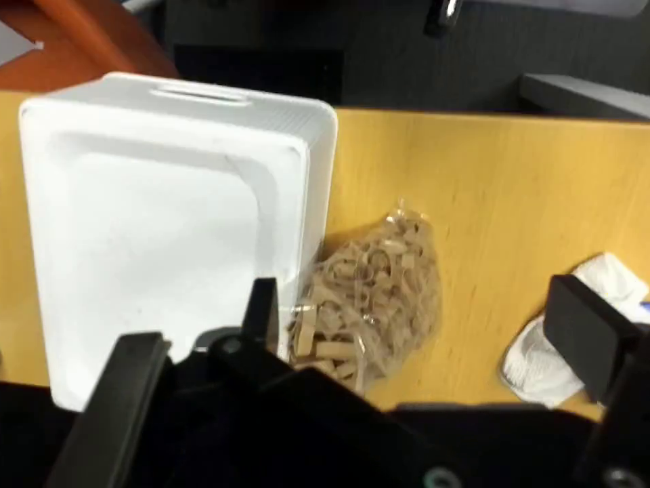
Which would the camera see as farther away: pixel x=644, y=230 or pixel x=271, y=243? pixel x=644, y=230
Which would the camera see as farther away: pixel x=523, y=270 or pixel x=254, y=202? pixel x=523, y=270
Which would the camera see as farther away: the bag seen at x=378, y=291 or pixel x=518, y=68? pixel x=518, y=68
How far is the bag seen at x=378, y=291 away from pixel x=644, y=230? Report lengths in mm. 323mm
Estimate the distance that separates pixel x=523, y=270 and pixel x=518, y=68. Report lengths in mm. 713mm
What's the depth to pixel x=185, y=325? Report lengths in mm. 520mm
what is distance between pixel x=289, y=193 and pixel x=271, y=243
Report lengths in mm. 52mm
